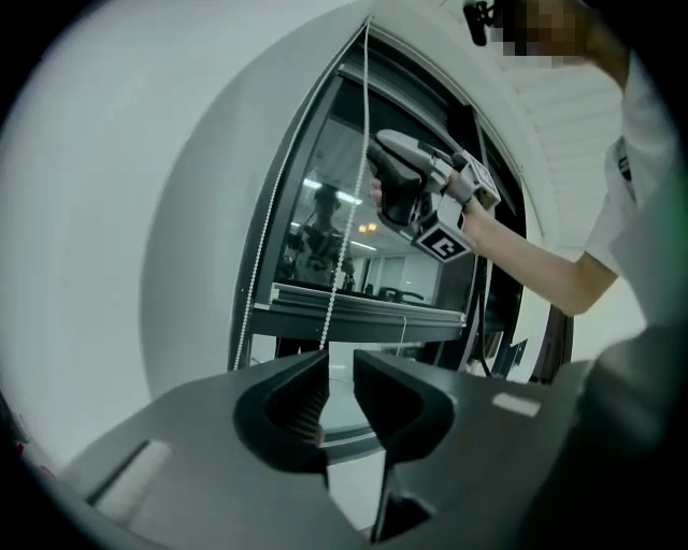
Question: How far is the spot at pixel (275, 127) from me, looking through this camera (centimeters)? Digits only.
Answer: 26.5

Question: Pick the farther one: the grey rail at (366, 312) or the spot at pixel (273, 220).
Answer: grey rail at (366, 312)

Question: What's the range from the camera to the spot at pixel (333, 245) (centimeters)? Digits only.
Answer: 38.0

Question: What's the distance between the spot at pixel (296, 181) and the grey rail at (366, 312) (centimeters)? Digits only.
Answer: 34.5

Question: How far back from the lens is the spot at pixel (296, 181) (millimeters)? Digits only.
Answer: 303

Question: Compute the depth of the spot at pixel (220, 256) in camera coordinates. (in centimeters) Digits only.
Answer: 25.4

